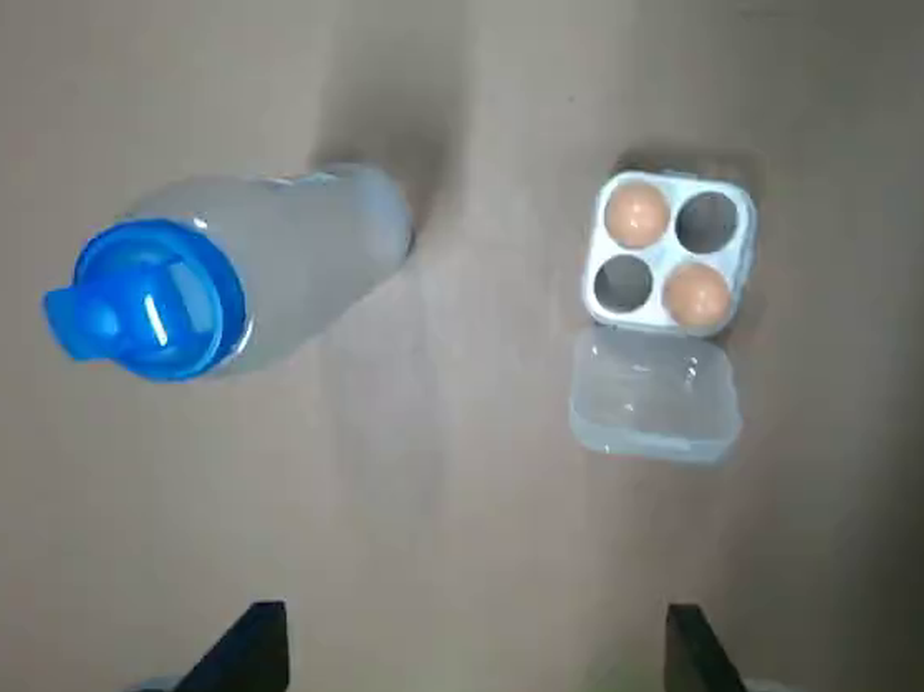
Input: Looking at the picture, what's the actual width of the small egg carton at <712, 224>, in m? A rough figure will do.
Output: Best guess: 0.11 metres.
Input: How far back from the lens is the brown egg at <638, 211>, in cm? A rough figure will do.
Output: Roughly 41 centimetres.
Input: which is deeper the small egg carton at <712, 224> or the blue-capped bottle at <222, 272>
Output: The small egg carton is the more distant one.
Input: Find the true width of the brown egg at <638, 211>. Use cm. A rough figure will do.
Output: roughly 4 centimetres
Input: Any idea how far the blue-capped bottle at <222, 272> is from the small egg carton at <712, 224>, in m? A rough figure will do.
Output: Looks like 0.31 metres.
